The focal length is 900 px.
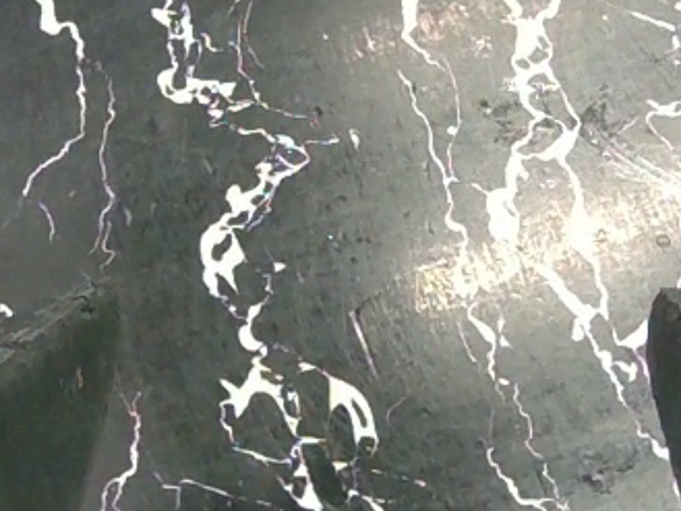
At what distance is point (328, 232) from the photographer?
0.336m

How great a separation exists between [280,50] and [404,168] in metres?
0.070

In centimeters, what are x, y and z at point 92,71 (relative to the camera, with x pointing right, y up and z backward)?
(-9.9, 7.4, -36.3)

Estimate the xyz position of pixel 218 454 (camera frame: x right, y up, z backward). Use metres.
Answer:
(-0.043, -0.070, -0.327)

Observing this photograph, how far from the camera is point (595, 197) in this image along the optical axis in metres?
0.324

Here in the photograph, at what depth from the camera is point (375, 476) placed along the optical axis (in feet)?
1.041

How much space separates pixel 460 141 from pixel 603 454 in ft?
0.405

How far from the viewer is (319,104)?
34.6 cm

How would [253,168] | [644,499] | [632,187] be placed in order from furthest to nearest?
[253,168] → [632,187] → [644,499]

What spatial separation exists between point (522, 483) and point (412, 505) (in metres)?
0.039

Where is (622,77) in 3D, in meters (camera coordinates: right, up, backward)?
(0.107, 0.068, -0.331)

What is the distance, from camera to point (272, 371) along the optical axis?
33.0cm

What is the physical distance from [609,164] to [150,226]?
0.175m

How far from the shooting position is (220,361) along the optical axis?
1.092ft

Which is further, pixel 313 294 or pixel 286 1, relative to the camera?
pixel 286 1

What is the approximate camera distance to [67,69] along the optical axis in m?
0.365

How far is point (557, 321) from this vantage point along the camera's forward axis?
31.8cm

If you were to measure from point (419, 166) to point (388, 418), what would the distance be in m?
0.093

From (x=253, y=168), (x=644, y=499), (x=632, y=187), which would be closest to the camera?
(x=644, y=499)

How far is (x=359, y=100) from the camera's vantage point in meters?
0.344

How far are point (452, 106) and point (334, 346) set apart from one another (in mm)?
101

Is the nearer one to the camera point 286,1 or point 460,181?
point 460,181
